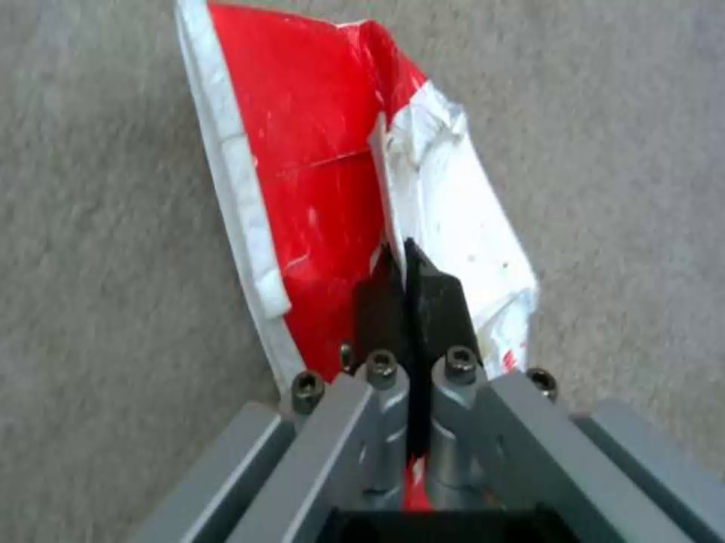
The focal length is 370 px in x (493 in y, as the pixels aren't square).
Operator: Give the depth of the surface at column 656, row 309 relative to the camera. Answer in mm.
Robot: 178
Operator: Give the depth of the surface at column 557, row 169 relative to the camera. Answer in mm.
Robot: 164
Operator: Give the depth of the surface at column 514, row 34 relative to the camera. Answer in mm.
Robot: 165
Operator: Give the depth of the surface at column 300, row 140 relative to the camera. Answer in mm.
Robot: 137
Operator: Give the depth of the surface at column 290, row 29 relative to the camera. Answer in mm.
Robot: 136
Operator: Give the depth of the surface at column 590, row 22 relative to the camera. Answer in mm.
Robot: 189
